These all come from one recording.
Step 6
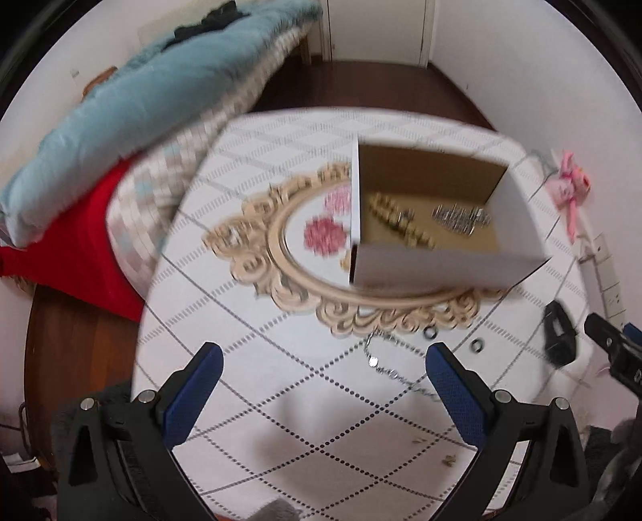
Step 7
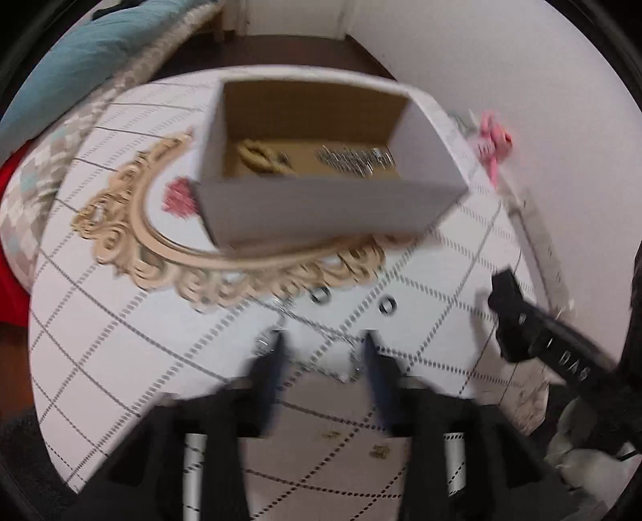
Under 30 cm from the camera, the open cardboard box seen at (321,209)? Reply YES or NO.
YES
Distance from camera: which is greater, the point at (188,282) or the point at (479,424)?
point at (188,282)
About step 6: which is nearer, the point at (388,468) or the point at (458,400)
point at (458,400)
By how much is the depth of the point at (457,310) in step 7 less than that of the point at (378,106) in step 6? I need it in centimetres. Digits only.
93.1
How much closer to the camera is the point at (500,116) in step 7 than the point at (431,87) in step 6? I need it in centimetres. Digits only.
70.5
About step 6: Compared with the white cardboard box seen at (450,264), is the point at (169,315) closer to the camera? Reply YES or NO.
NO
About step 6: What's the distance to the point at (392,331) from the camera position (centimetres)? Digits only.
20.1
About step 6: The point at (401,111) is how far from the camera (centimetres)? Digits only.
109.4
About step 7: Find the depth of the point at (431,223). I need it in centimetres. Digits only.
18.5
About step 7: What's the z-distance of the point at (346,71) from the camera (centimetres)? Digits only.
113.9
